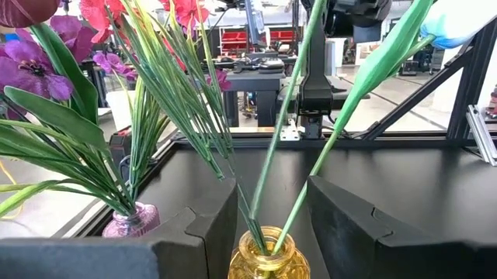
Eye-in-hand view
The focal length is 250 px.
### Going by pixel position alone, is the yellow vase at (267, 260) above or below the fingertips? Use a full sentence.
In the image, the yellow vase at (267, 260) is below the fingertips.

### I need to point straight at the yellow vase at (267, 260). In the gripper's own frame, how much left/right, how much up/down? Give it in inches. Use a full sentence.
To center the yellow vase at (267, 260) on the tool axis, the gripper moves 0.1 in to the right and 3.8 in down.

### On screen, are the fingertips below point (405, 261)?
No.

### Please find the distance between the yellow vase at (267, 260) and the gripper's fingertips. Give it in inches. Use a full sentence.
Right now, the yellow vase at (267, 260) is 4.3 in from the gripper tips.

